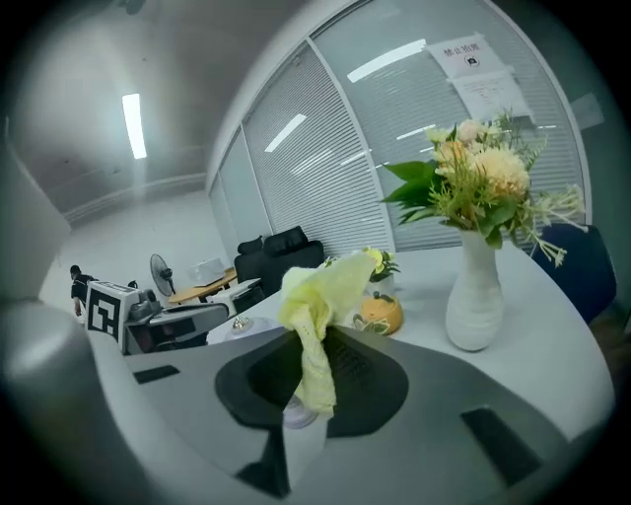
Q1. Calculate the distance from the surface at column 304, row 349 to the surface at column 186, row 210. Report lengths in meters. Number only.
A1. 3.916

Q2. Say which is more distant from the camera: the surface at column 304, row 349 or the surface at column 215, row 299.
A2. surface at column 215, row 299

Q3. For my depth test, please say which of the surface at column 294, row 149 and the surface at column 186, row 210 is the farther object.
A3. surface at column 186, row 210

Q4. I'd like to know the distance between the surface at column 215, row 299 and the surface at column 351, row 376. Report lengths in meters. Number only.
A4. 1.335

